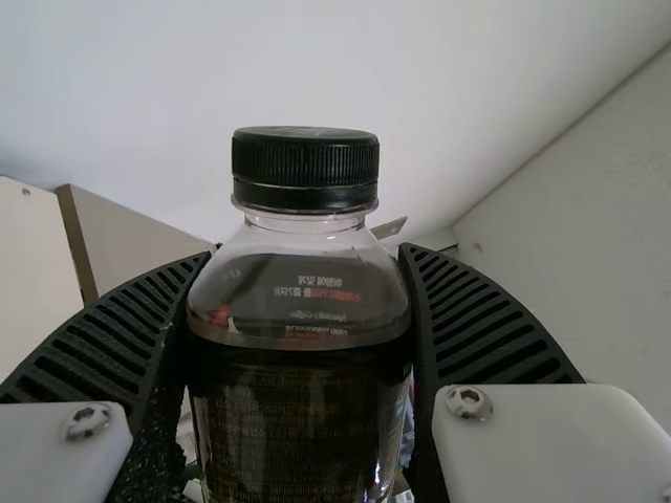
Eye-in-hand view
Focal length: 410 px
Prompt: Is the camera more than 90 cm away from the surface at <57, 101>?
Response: No

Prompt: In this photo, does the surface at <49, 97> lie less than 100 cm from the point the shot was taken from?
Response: Yes

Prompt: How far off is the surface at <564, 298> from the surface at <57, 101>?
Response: 211.0 cm

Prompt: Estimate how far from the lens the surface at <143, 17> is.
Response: 52.9 cm

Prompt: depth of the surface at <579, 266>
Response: 185.3 cm

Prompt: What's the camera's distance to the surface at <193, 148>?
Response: 83.5 cm

